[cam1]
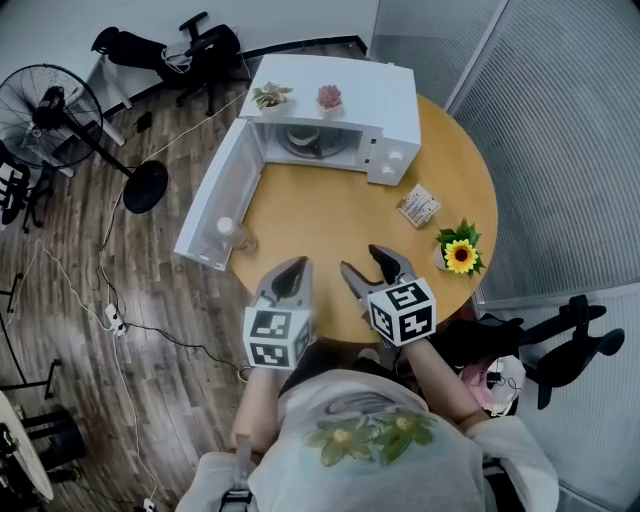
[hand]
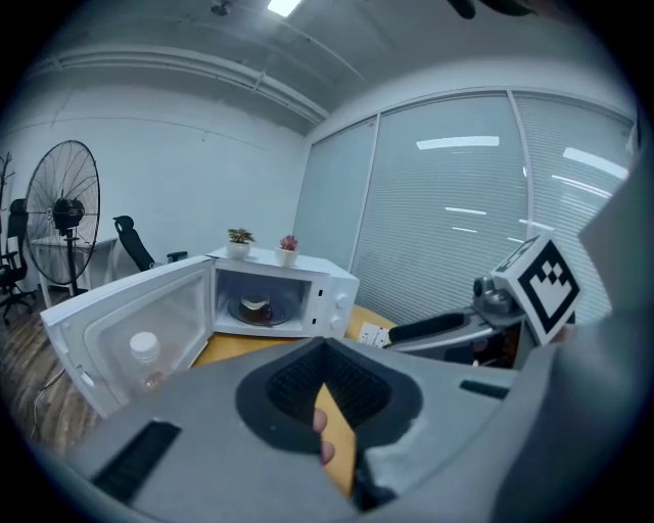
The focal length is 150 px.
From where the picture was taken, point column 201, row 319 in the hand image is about 0.324 m away.
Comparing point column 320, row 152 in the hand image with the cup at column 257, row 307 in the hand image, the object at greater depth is point column 320, row 152 in the hand image.
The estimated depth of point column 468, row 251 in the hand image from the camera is 0.665 m.
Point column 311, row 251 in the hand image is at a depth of 1.737 m.
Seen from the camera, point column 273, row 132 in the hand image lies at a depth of 1.744 m.
